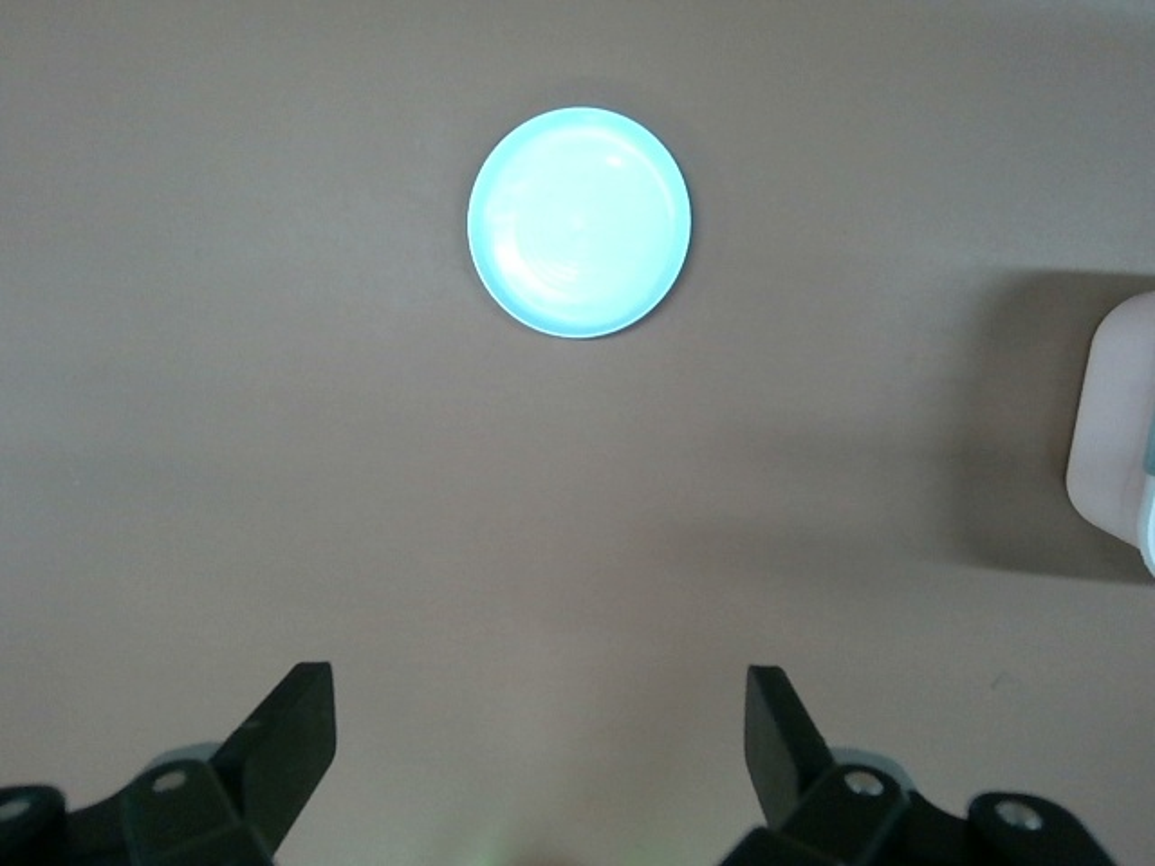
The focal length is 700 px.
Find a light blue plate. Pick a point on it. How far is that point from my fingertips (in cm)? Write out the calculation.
Where the fingertips would meet: pixel (539, 705), depth ≈ 16.4 cm
Light blue plate: pixel (580, 202), depth ≈ 58.5 cm
Ahead = object depth - fingertip depth = 58.5 - 16.4 = 42.1 cm
Right of the fingertips ≈ 0.8 cm
Down from the fingertips ≈ -26.2 cm
Straight-line distance = √(ahead² + right² + down²) = √(42.1² + 0.8² + (-26.2)²) = 49.6 cm
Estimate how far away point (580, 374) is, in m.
0.613
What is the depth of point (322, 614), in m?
0.667
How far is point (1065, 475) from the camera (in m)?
0.585
